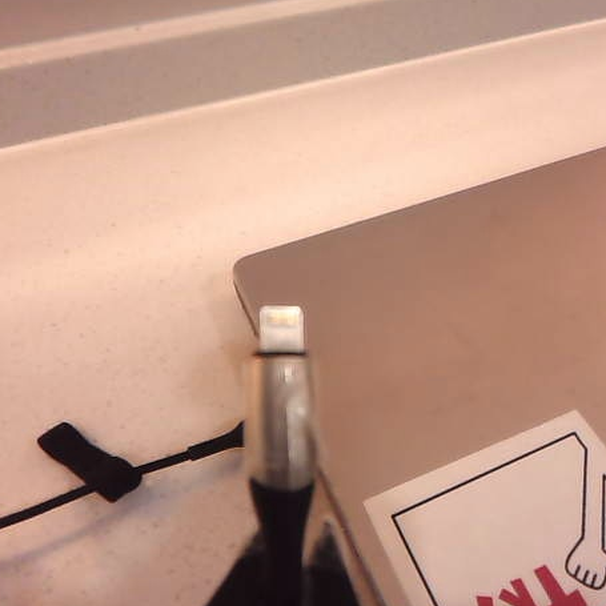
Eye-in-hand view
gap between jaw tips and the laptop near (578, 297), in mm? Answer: 212
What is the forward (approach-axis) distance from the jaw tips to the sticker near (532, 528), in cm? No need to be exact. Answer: 8
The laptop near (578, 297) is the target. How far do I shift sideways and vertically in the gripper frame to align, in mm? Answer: 109 to the right, then 50 down
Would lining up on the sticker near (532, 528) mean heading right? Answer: yes
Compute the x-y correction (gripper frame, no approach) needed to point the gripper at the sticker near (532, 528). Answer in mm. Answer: 68 to the right, then 85 down
